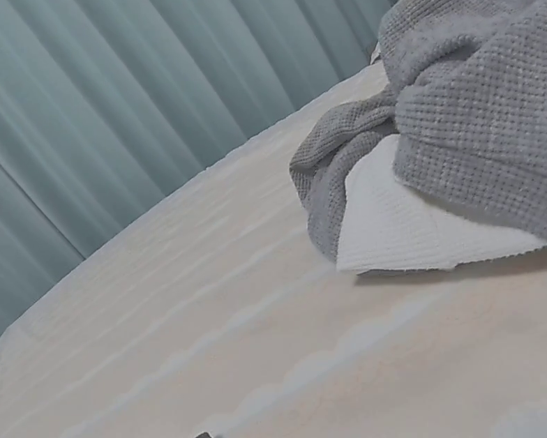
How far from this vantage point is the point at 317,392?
14.1 centimetres

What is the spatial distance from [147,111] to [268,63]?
0.467 m

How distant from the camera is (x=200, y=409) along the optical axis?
0.171 meters

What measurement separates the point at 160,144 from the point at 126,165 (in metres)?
0.153

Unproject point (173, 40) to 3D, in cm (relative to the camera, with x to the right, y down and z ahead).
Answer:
(-35.0, -65.0, 128.1)

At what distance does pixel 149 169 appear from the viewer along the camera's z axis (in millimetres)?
1392

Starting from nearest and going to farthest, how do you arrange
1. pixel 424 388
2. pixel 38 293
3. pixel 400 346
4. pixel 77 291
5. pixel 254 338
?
1. pixel 424 388
2. pixel 400 346
3. pixel 254 338
4. pixel 77 291
5. pixel 38 293

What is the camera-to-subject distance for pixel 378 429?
0.360 ft

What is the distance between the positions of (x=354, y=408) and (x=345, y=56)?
147.4cm

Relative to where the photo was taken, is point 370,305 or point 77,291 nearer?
point 370,305

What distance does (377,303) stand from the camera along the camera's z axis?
16.9cm

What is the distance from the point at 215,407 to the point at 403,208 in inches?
5.29

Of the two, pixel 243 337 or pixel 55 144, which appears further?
pixel 55 144

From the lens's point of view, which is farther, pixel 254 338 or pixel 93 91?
pixel 93 91

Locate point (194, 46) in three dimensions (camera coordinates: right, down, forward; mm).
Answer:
(-278, -629, 1297)

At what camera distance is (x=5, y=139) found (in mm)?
1269

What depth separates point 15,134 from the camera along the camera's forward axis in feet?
4.174

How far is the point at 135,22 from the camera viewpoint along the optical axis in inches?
48.85

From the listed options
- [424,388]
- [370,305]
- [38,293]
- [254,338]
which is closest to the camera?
[424,388]

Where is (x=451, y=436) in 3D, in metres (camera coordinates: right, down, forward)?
(0.058, 0.066, 0.093)

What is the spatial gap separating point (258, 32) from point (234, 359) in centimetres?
136.0

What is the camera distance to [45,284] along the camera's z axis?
1454 mm

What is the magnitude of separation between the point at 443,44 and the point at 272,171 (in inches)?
15.04
